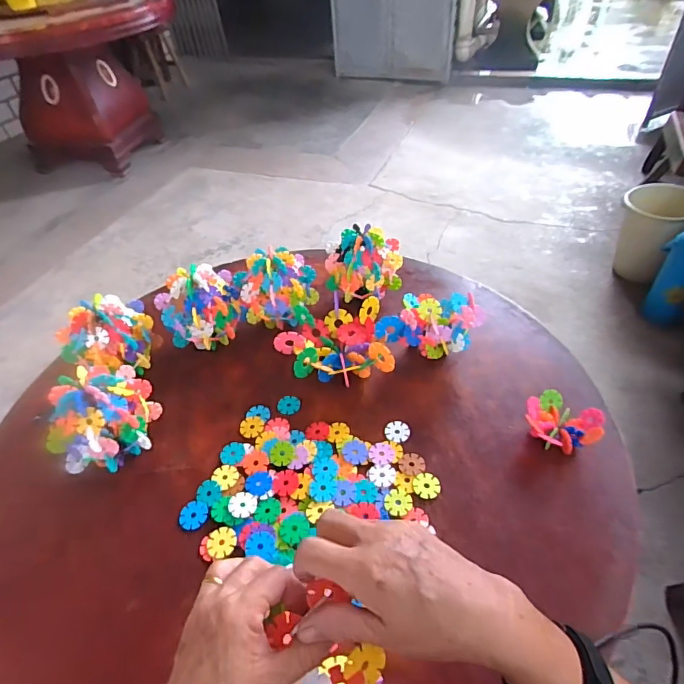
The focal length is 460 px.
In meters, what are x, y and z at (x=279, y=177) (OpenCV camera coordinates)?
(-0.296, -0.780, 2.204)

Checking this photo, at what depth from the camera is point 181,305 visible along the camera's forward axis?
66.2 centimetres

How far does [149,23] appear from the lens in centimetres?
191.8

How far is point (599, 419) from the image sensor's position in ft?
1.76

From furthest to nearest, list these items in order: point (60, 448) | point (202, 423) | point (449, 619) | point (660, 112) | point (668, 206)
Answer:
point (660, 112)
point (668, 206)
point (202, 423)
point (60, 448)
point (449, 619)

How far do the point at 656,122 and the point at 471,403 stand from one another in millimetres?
2062

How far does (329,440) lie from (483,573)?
1.044 feet

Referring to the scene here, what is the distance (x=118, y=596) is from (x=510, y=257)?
154.9 cm

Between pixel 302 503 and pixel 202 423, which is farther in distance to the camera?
pixel 202 423

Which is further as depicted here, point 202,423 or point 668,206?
point 668,206

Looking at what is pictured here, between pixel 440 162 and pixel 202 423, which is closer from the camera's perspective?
pixel 202 423

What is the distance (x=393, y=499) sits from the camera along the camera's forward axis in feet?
1.72

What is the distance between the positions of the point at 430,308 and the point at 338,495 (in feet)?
0.88

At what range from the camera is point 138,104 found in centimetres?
230.1

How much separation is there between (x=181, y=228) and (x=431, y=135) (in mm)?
1271

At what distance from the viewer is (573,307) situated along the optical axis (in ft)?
4.75

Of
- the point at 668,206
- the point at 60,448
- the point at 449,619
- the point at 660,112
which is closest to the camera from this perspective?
the point at 449,619

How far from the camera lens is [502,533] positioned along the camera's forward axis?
1.581 feet

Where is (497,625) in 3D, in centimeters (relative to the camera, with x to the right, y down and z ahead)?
(8.8, 16.0, 26.3)

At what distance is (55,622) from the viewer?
46.6 centimetres

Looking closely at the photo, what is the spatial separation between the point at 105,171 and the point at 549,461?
2.29 m

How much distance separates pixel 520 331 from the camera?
27.51 inches

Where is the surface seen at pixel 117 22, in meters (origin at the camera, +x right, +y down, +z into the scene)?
(-0.856, -1.222, 1.775)
